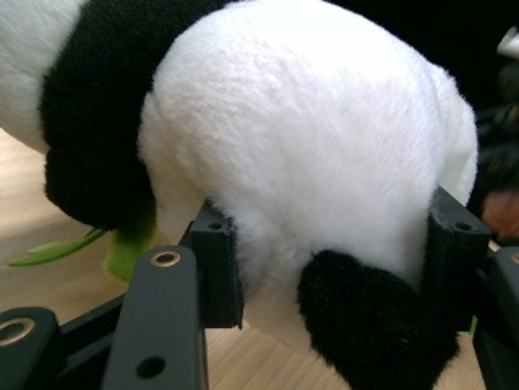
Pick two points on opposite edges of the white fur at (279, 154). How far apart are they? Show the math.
Physical span ~ 7.8 cm
Endpoints: (155, 81), (424, 240)
Span in pixels = sqrt((424 - 155)**2 + (240 - 81)**2) = 312 px
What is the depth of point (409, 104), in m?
0.08
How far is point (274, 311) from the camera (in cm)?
8.9
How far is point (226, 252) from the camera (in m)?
0.08
